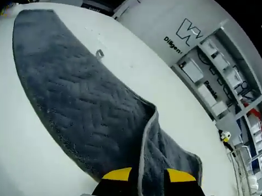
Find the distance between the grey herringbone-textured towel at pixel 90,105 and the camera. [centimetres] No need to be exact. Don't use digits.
Sixteen centimetres
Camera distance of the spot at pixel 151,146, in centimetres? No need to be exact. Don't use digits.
Fourteen centimetres
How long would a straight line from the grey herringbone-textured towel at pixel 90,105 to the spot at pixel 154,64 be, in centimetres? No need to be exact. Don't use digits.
Fifty centimetres
